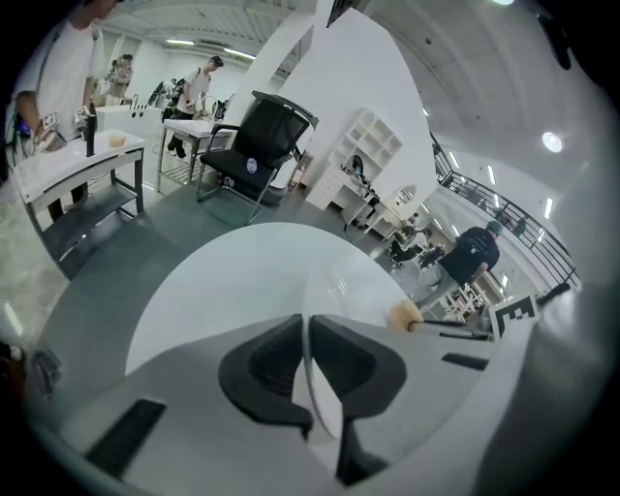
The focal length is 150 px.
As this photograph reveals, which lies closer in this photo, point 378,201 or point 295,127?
point 295,127

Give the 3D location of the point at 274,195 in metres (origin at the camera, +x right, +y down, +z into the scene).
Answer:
(-0.370, -0.542, 1.518)

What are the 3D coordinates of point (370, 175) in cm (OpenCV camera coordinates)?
(121.2, -136.0, 258.7)

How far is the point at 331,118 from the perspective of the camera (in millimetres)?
2004

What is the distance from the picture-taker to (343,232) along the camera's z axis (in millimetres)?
2360

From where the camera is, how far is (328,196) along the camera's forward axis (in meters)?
2.389

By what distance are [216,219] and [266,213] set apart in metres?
0.561

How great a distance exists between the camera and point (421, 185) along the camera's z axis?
2801 mm

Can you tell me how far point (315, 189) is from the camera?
230.6 cm

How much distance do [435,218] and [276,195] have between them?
6084 millimetres

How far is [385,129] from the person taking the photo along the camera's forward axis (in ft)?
6.563

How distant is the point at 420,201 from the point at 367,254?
91.95 inches

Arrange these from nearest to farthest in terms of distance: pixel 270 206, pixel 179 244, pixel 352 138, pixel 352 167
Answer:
pixel 179 244 → pixel 270 206 → pixel 352 138 → pixel 352 167

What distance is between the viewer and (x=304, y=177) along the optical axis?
105.62 inches

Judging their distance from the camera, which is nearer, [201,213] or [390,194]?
[201,213]

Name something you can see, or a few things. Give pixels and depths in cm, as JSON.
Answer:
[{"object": "black office chair", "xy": [262, 145], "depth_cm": 101.9}]

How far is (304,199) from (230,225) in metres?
1.605

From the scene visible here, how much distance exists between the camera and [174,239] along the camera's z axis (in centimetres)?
72.6
